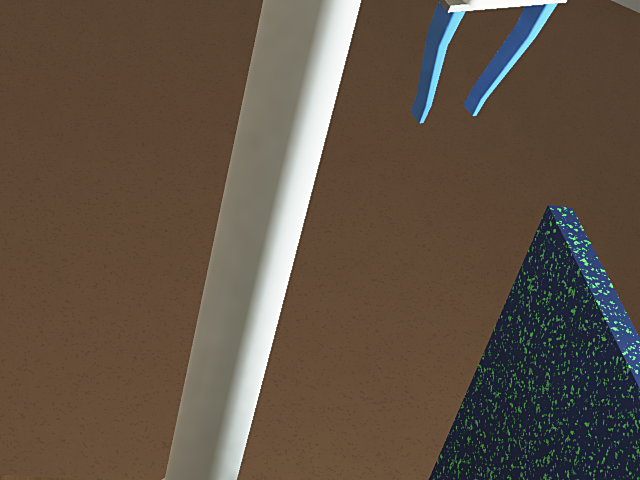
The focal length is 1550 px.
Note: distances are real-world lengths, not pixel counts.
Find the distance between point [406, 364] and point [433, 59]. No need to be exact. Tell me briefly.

About 139cm, straight-line.

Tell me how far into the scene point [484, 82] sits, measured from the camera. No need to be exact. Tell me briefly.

Depth: 118cm.

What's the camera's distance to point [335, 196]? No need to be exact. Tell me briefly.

I'd estimate 281cm.

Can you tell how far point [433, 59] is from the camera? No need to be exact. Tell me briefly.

It's 112cm away.

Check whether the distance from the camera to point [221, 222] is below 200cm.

yes

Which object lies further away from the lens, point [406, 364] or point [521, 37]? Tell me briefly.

Point [406, 364] is further away.

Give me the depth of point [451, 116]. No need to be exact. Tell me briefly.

317cm from the camera.

